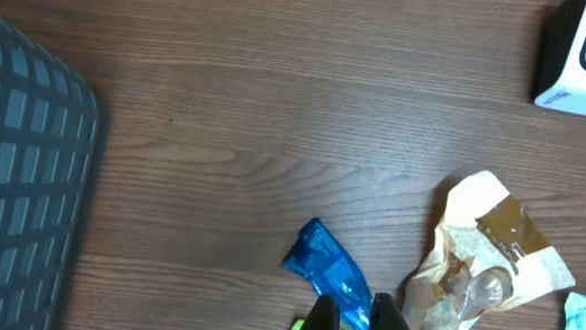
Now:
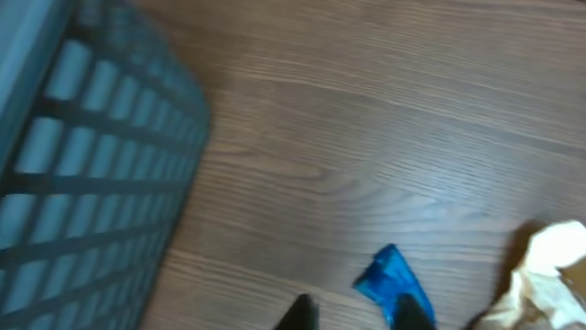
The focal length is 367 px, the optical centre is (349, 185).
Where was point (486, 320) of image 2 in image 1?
[415, 279]
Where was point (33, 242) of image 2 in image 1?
out of view
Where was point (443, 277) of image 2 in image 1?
[371, 243]
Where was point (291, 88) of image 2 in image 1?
[192, 69]
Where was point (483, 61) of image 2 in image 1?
[386, 23]
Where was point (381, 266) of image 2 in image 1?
[307, 241]
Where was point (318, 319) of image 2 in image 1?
[252, 303]
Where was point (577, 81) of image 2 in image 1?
[479, 35]
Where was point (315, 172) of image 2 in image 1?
[229, 155]
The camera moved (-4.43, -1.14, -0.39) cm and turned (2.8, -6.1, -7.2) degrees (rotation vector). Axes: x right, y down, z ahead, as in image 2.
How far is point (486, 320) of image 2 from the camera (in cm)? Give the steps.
Match in image 1: (415, 279)
Lens distortion: small
With the camera's turn undone = (415, 279) rotated by (-2.8, 6.1, 7.2) degrees = (443, 311)
Parallax in x = 443 − 486 = -43 px
Pixels from centre = 443 − 349 = 94 px
Depth = (focal length × move right − pixels from centre × move ahead) / parallax = (367 × (-4.43) − 94 × (-0.39)) / (-43) = (-1625.81 − (-36.66)) / (-43) = -1589.15 / (-43) = 37.0 cm
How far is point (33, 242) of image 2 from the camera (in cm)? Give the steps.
Match in image 1: out of view, so can't triangulate
Estimated depth ≈ 17.9 cm
